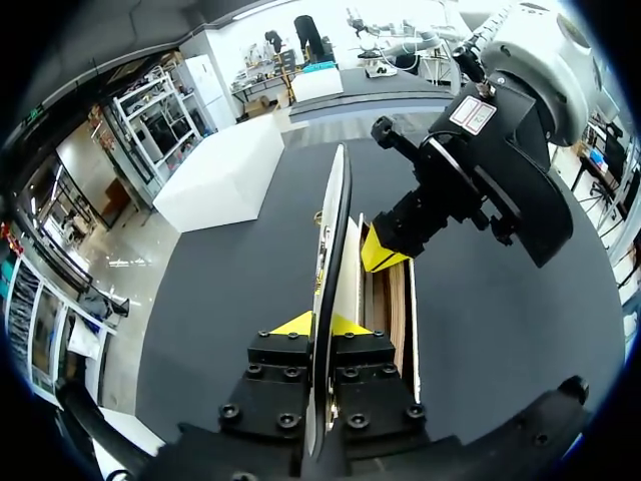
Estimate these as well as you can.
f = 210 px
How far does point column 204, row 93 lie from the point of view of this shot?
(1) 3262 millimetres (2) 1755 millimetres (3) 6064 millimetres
(1) 3262 millimetres
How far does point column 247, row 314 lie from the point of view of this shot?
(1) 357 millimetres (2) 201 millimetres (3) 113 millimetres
(1) 357 millimetres
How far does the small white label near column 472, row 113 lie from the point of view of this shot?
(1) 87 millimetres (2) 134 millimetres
(1) 87 millimetres
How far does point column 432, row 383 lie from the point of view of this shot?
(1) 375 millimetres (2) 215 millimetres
(2) 215 millimetres
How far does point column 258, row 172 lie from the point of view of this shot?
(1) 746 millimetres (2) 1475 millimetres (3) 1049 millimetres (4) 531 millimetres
(4) 531 millimetres
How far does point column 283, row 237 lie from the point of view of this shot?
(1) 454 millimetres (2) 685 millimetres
(1) 454 millimetres
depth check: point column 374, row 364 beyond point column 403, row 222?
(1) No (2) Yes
(1) No
